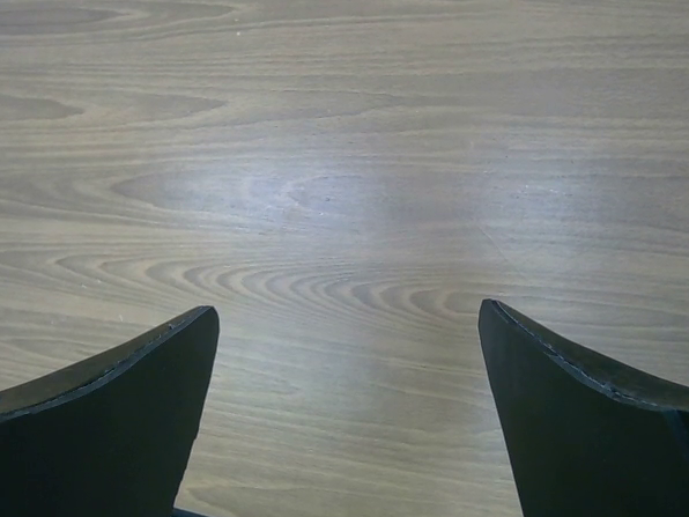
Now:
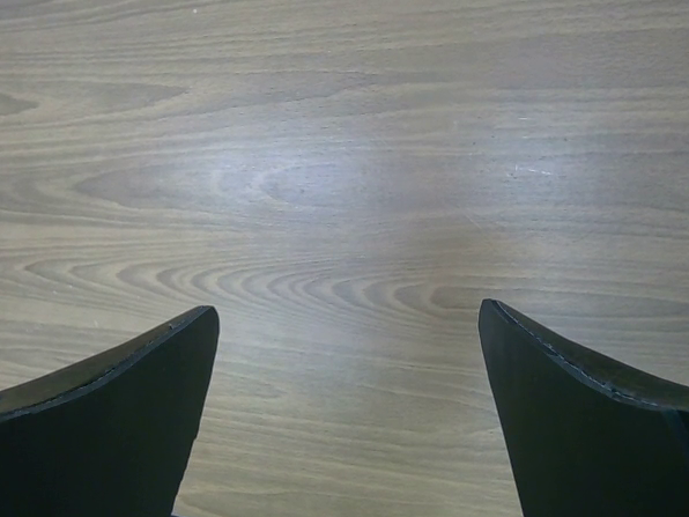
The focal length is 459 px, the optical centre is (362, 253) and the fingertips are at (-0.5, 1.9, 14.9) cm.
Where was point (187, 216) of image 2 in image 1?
[217, 219]
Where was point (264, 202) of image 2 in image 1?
[291, 208]
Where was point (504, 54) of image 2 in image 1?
[518, 84]
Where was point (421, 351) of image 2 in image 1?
[433, 352]
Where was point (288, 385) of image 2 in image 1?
[303, 382]
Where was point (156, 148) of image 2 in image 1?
[193, 155]
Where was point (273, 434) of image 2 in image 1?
[286, 430]
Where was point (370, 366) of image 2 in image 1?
[383, 365]
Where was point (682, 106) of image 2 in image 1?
[677, 137]
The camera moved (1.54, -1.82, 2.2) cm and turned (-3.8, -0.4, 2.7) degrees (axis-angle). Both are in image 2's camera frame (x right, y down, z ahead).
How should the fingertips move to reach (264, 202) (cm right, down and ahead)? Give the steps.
In image 1: (291, 208)
Lens distortion: small
Corrected for the turn = (291, 208) rotated by (3.8, 0.4, -2.7) degrees = (291, 180)
Parallax in x = 291 - 264 = 27 px
Pixels from centre = 291 - 362 = -71 px
Depth = (focal length * move right - pixels from centre * move ahead) / parallax = (459 * 1.54 - (-71) * 2.2) / 27 = (706.86 - (-156.2)) / 27 = 863.06 / 27 = 32.0 cm
Right of the camera = (x - centre x) * depth / focal length = (264 - 362) * 32.0 / 459 = -6.8 cm
Down from the camera = (y - centre y) * depth / focal length = (202 - 253) * 32.0 / 459 = -3.6 cm
From the fingertips = (right, down, depth) - fingertips = (-6.8, -3.6, 32.0) - (-0.5, 1.9, 14.9) = (-6.3, -5.5, 17.1) cm
Would the fingertips close on that exact spot? no
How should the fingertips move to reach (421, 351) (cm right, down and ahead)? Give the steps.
In image 1: (433, 352)
Lens distortion: small
Corrected for the turn = (433, 352) rotated by (3.8, 0.4, -2.7) degrees = (439, 317)
Parallax in y = 317 - 351 = -34 px
Pixels from centre = 317 - 253 = 64 px
Depth = (focal length * move down - pixels from centre * move ahead) / parallax = (459 * (-1.82) - 64 * 2.2) / (-34) = (-835.38 - 140.8) / (-34) = -976.18 / (-34) = 28.7 cm
Right of the camera = (x - centre x) * depth / focal length = (421 - 362) * 28.7 / 459 = 3.7 cm
Down from the camera = (y - centre y) * depth / focal length = (351 - 253) * 28.7 / 459 = 6.1 cm
From the fingertips = (right, down, depth) - fingertips = (3.7, 6.1, 28.7) - (-0.5, 1.9, 14.9) = (4.2, 4.2, 13.8) cm
Would the fingertips close on that exact spot? no
